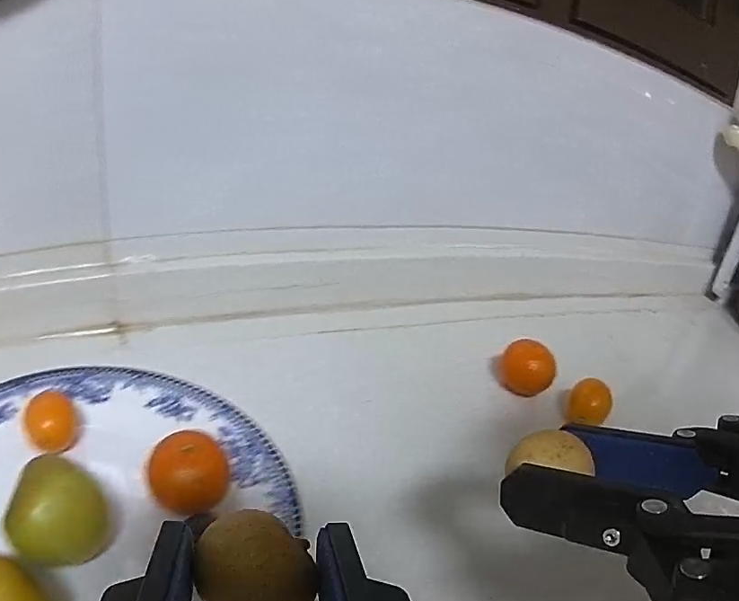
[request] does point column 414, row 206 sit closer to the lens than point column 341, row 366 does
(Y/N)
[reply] N
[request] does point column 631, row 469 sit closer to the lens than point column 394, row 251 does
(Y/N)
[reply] Y
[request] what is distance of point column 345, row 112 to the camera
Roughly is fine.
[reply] ~36cm
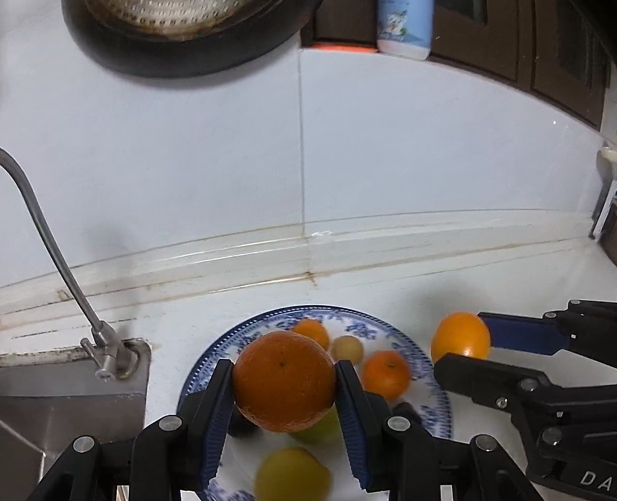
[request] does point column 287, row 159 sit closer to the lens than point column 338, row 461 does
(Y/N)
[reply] N
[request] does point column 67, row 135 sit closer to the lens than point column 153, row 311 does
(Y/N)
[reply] Y
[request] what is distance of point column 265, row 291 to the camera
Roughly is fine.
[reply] ~33cm
